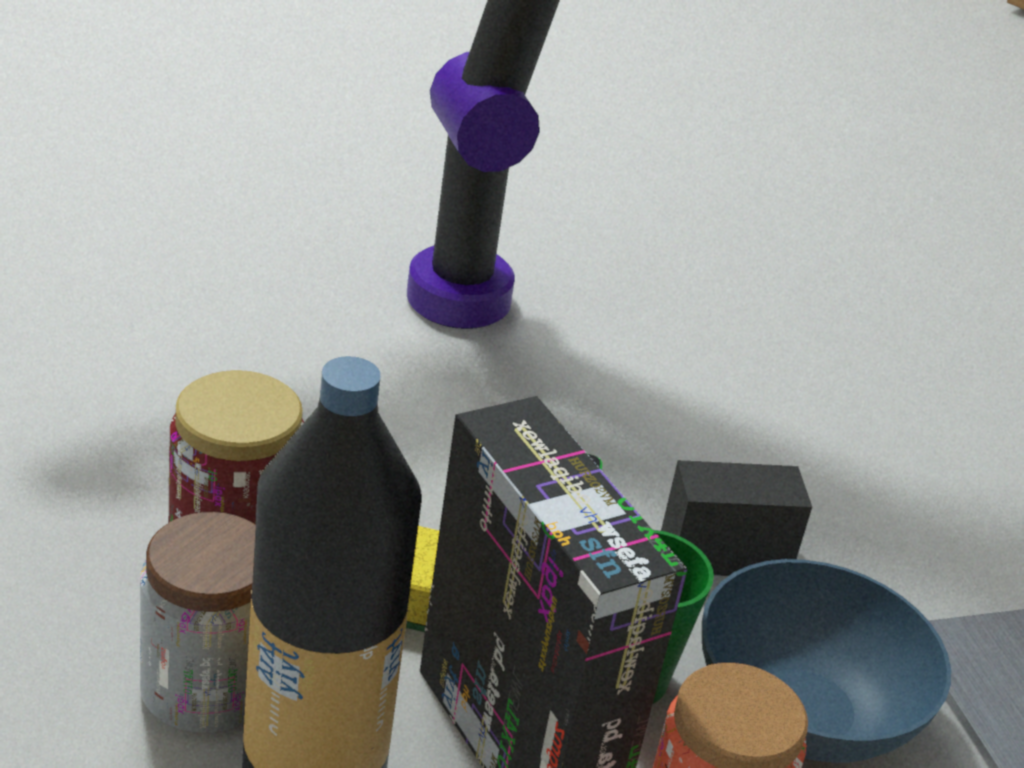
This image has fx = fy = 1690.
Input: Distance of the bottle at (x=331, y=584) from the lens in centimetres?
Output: Roughly 89 centimeters from the viewpoint.
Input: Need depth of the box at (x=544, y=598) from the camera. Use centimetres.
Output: It's 95 centimeters away.
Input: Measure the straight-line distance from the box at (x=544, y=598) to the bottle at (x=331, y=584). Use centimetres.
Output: They're about 13 centimeters apart.
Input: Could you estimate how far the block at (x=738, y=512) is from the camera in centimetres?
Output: Around 121 centimeters.
